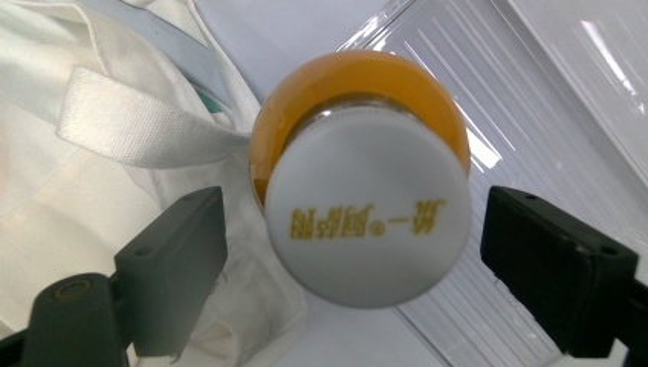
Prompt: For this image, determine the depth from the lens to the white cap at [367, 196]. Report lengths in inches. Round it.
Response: 2 in

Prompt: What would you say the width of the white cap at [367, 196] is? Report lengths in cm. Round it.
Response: 3 cm

